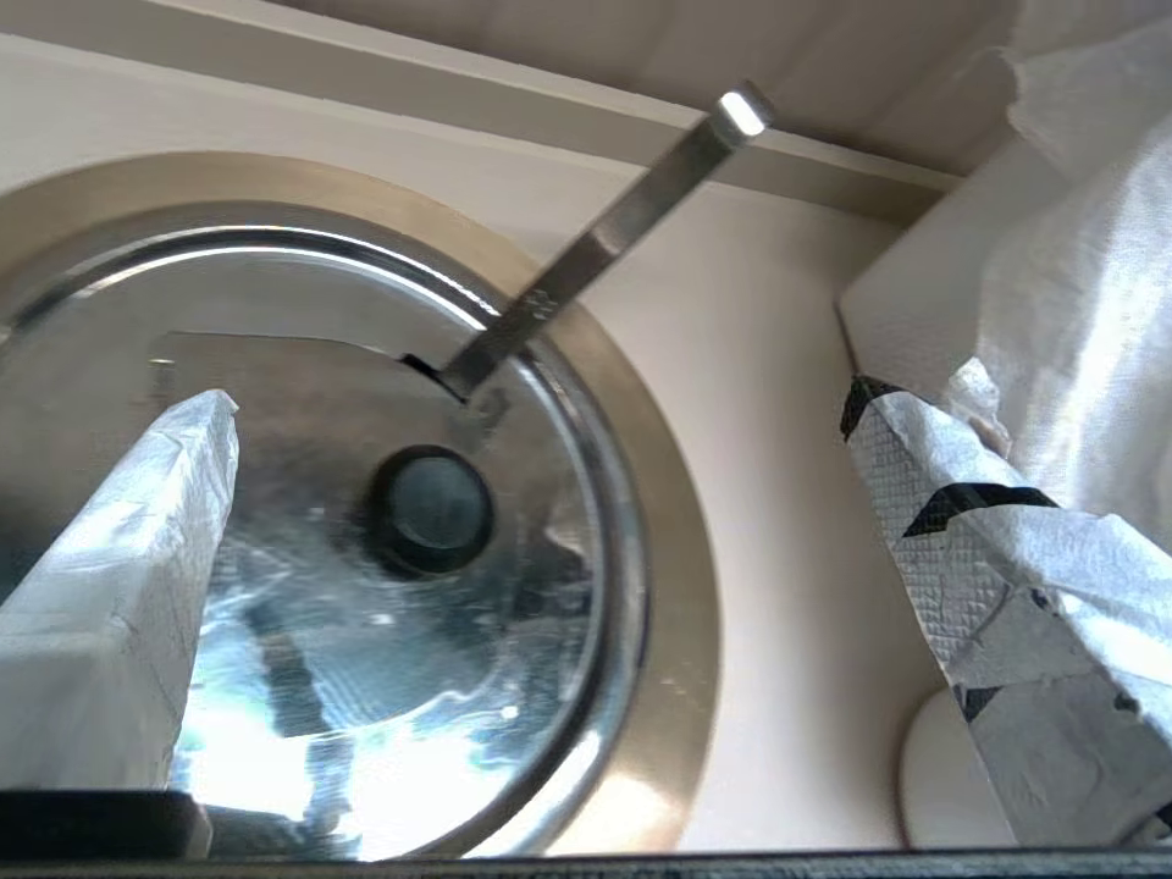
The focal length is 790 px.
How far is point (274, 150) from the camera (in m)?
0.313
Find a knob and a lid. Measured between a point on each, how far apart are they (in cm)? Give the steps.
Knob: pixel (429, 509), depth ≈ 25.3 cm
Lid: pixel (285, 683), depth ≈ 22.7 cm
Offset in the image plane ≈ 6.3 cm
Depth offset = 25.3 - 22.7 = 2.6 cm
Total distance = sqrt(offset in the image plane^2 + depth offset^2) = sqrt(6.3^2 + 2.6^2) = 6.8 cm
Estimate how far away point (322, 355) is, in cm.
28.1
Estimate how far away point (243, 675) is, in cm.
22.4
